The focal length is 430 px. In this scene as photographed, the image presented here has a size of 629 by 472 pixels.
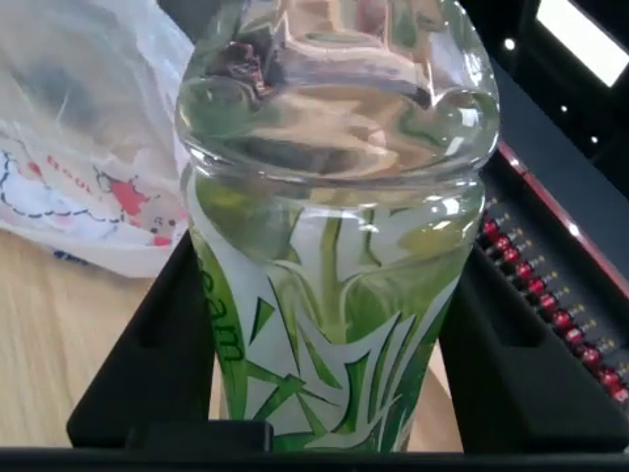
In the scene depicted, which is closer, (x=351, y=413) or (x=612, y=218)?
(x=351, y=413)

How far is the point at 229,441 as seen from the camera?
59 mm

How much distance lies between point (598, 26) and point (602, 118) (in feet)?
2.092

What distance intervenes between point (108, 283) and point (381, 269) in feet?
1.083

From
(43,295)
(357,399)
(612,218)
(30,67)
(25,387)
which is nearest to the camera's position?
(357,399)

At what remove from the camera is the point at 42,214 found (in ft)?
0.946

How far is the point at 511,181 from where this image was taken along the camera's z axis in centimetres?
328.6

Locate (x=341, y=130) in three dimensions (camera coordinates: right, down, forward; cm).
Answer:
(0.5, -1.9, 7.9)

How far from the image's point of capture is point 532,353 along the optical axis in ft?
0.260

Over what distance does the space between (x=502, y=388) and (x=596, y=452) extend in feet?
0.048

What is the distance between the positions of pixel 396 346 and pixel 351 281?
0.062 feet

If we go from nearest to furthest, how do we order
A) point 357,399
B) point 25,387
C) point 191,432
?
point 191,432
point 357,399
point 25,387

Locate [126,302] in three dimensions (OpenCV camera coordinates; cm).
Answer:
(-16.1, 5.7, 35.5)

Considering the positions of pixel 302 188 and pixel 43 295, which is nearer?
pixel 302 188

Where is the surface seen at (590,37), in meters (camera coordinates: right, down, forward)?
(1.933, -1.397, 3.076)

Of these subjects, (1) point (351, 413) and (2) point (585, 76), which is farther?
(2) point (585, 76)

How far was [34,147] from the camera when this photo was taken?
1.214ft

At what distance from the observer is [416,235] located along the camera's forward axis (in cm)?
7.9

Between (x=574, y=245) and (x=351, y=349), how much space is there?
3358 millimetres

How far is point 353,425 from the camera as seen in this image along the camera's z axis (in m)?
0.093

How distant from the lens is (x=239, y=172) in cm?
7.7

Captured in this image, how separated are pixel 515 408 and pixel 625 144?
385.6cm

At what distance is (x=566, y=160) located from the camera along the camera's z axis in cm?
336.5
